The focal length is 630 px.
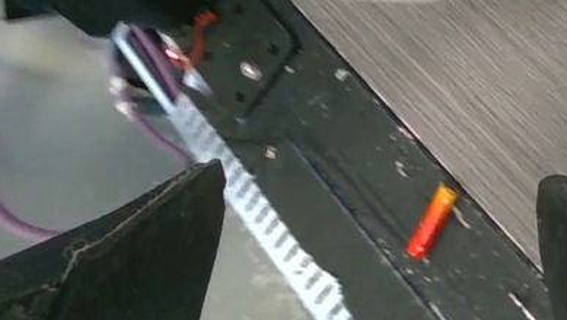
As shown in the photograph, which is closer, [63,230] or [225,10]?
[225,10]

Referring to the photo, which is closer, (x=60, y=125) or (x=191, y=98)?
(x=191, y=98)

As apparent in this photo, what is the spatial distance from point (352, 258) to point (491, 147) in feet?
0.35

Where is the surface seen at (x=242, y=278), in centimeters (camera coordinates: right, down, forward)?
(-2.5, 7.7, 42.9)

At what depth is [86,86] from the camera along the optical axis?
20.84 inches

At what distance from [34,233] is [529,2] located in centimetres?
46.0

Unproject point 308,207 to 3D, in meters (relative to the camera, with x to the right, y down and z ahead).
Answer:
(0.016, 0.028, 0.391)

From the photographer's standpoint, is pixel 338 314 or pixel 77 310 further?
pixel 338 314

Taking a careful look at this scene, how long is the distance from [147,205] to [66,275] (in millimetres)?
32

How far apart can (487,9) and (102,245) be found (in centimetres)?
26.3

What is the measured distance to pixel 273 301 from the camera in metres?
0.41

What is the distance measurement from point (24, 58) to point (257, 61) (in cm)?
27.5

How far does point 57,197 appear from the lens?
21.98 inches

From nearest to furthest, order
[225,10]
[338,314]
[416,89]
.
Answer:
[416,89], [338,314], [225,10]

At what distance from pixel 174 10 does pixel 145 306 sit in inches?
12.50

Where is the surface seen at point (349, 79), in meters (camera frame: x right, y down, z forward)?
(0.039, -0.048, 0.369)

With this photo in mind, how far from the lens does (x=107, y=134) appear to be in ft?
1.68

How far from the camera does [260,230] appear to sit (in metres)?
0.42

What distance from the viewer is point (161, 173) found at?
475 mm

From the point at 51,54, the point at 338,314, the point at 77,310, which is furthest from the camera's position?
the point at 51,54

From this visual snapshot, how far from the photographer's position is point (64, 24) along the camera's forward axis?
546 mm

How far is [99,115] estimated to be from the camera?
1.704 ft

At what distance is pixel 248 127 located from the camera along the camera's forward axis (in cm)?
41.9
